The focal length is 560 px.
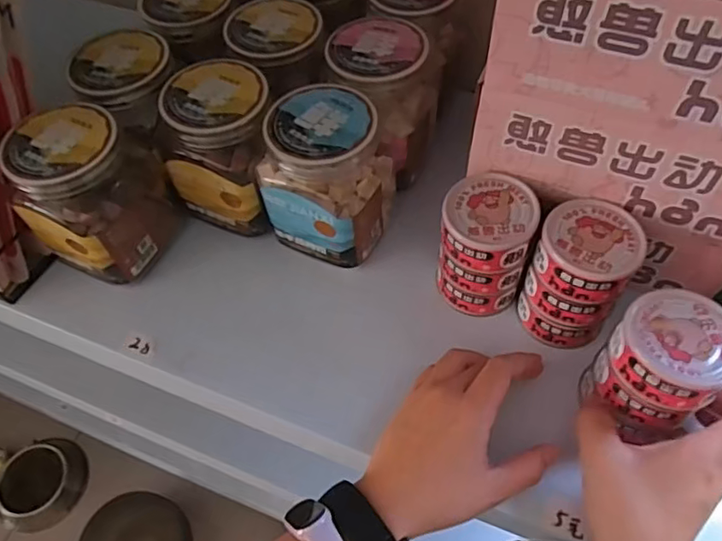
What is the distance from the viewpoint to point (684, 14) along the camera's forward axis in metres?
0.27

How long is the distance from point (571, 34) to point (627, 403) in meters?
0.22

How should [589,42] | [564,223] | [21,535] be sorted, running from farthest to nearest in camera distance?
[21,535] > [564,223] > [589,42]

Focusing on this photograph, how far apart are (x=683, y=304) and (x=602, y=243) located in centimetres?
5.9

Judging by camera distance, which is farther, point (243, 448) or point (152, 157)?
point (243, 448)

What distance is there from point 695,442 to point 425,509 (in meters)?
0.16

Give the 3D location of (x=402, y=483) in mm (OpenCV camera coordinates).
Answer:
(25, 128, 337)

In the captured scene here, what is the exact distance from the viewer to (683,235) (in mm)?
377

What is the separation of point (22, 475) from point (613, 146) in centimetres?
134.7

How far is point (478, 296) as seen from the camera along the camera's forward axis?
1.371 feet

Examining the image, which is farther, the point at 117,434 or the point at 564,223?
the point at 117,434

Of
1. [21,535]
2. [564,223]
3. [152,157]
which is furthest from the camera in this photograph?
[21,535]

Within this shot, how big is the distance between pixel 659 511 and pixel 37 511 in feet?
4.20

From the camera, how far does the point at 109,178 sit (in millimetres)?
405

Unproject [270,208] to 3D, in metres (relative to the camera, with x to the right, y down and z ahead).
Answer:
(-0.072, -0.049, 0.444)

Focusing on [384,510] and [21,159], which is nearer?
[384,510]

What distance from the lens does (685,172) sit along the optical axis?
34.1 centimetres

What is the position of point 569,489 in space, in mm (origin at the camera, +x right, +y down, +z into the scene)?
(136, 143, 365)

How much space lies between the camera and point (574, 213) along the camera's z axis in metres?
0.38

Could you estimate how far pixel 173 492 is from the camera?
1262mm

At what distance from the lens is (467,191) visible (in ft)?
1.29

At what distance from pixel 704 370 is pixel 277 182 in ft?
0.98

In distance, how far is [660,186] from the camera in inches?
13.95
